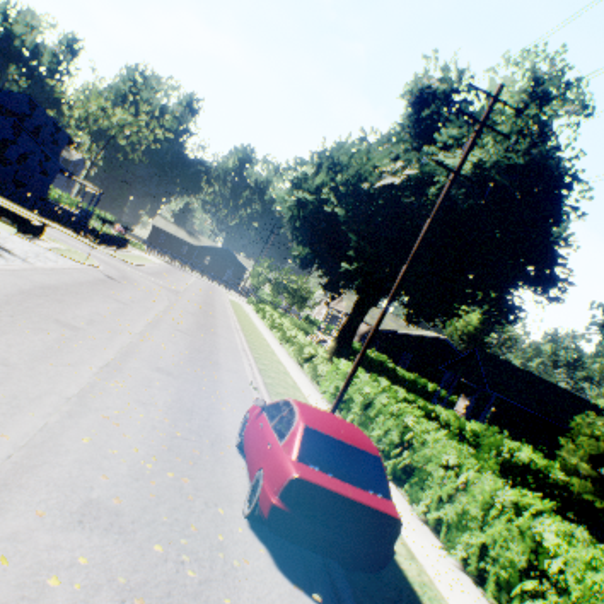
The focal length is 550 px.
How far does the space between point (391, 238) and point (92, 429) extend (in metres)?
29.6

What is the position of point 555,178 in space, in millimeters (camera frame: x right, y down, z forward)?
(16843, -8295, 39899)

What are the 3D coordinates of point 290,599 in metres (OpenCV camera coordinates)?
(-0.15, 3.46, 6.26)

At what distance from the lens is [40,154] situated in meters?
47.5

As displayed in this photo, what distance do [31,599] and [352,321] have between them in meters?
40.7

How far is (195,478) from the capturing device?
8128mm

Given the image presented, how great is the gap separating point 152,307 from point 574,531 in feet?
60.8

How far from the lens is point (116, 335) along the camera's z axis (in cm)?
1487

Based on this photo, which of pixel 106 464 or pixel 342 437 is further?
pixel 342 437

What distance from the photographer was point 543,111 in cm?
3518

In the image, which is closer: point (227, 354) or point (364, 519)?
point (364, 519)

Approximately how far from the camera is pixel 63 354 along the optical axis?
35.2 feet

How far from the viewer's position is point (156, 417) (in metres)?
9.89

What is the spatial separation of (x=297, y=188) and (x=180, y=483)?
35847mm

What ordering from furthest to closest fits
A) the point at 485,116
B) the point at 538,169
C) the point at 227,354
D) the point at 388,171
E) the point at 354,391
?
the point at 538,169 > the point at 388,171 > the point at 227,354 > the point at 354,391 > the point at 485,116

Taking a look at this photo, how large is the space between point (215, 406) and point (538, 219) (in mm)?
30553

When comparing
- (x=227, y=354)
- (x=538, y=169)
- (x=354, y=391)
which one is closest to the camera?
(x=354, y=391)

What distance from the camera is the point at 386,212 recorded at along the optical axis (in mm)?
35603

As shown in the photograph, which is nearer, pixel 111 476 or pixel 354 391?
pixel 111 476

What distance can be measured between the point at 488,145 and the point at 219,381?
23.9 m

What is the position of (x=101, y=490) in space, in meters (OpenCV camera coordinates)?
(-2.44, 2.29, 6.29)

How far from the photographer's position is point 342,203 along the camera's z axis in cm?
3528

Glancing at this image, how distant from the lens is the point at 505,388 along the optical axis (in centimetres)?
3406
